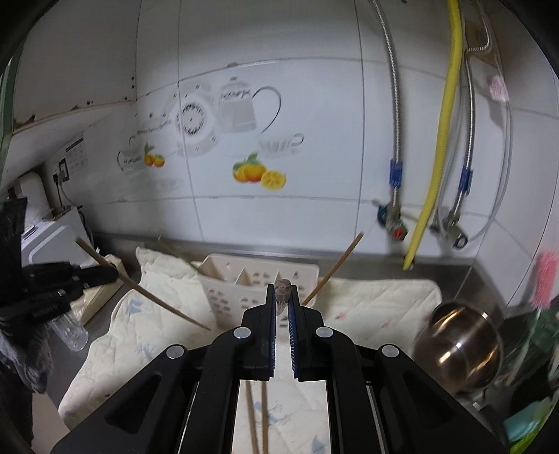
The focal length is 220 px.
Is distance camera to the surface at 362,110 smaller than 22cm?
No.

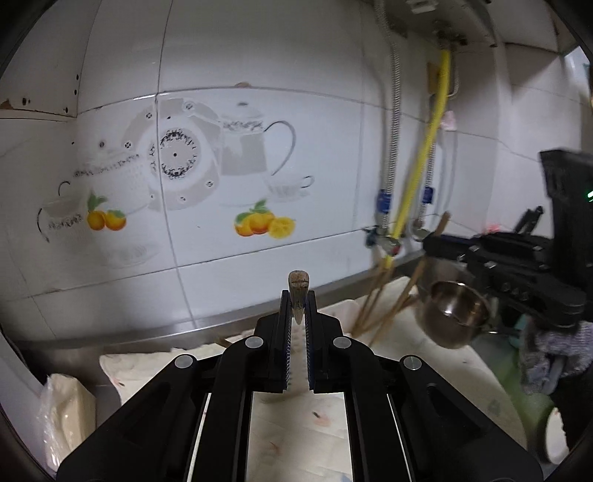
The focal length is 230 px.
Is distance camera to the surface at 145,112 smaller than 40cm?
Yes.

